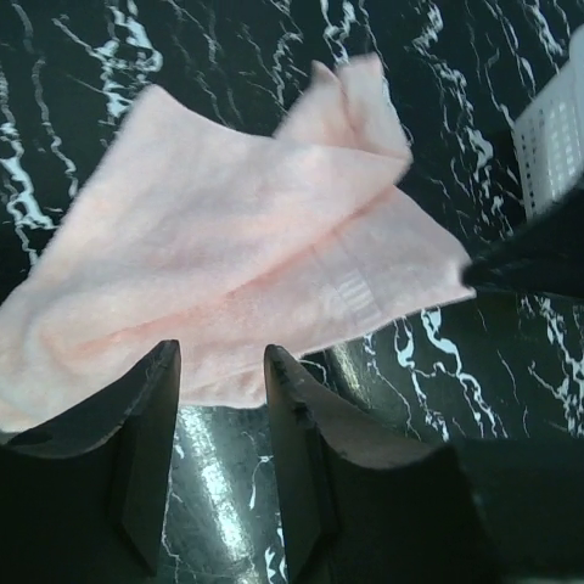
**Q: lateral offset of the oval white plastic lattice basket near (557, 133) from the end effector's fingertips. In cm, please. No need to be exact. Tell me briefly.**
Roughly 30cm to the right.

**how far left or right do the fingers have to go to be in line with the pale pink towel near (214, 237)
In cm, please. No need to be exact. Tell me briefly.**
Roughly 1cm to the left.

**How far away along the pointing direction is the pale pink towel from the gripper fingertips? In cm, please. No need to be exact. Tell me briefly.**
18cm more.

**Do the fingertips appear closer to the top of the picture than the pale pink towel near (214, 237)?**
No.

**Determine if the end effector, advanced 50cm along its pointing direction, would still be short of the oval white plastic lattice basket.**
no

